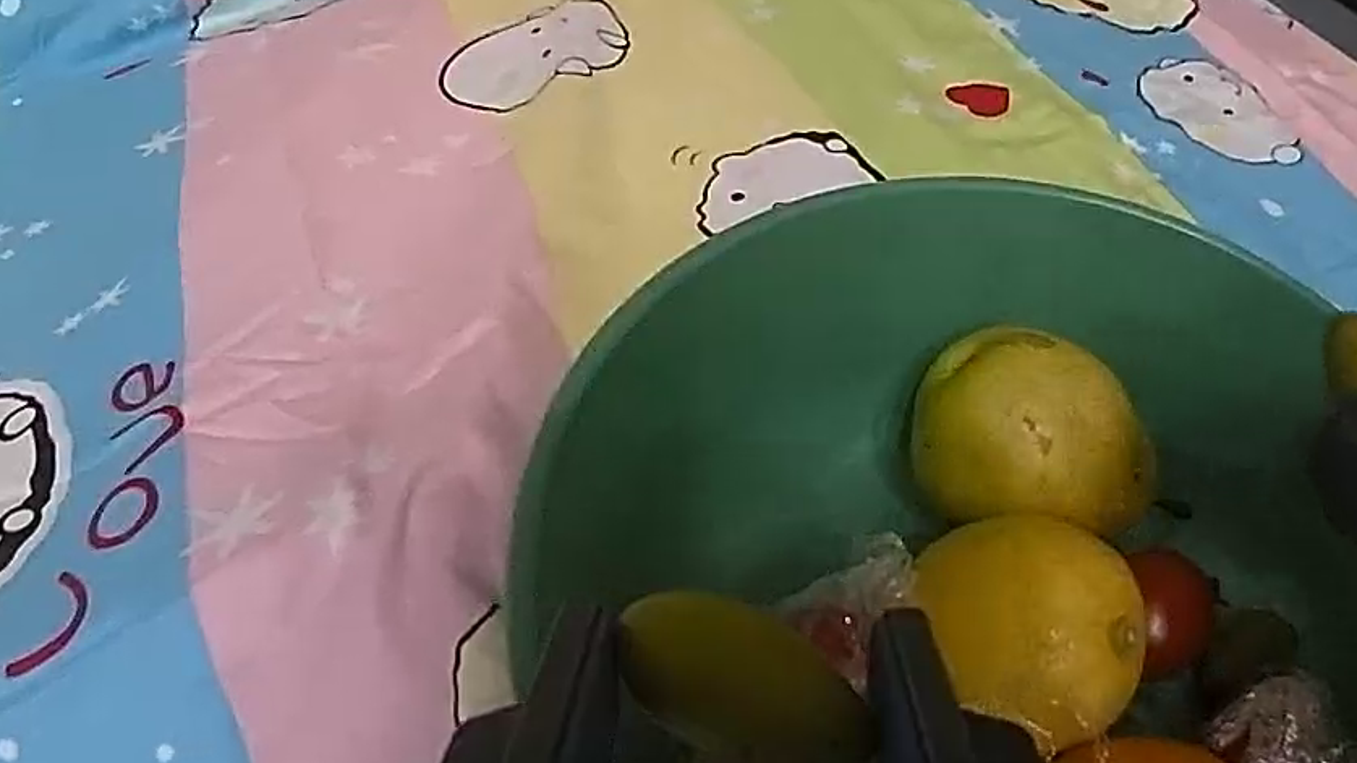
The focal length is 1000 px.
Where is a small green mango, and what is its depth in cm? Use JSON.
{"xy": [742, 681], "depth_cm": 11.1}
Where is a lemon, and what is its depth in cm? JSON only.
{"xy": [1032, 624], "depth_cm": 18.0}
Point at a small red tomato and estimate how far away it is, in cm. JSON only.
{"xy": [1171, 606], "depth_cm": 21.5}
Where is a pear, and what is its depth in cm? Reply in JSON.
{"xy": [1027, 431], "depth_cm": 21.5}
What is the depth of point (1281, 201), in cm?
38.0
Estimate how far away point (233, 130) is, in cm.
34.0
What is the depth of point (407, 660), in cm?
20.2
